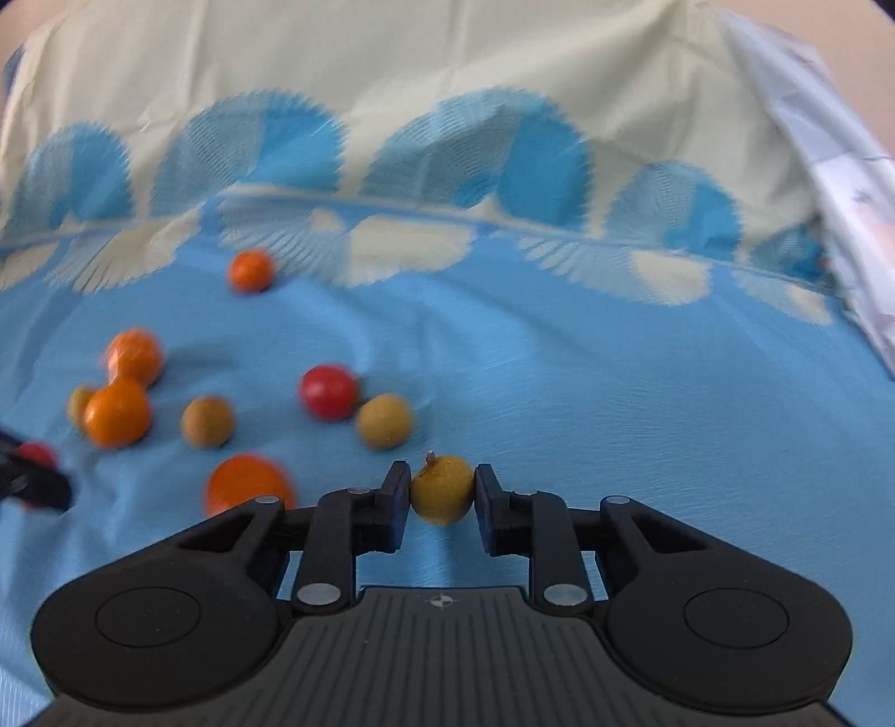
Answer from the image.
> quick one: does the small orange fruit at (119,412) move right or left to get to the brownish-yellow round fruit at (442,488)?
right
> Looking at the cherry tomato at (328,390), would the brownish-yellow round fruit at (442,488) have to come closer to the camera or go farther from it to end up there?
farther
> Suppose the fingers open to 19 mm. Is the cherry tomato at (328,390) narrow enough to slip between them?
nope
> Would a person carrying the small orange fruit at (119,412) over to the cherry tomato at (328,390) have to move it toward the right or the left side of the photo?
right
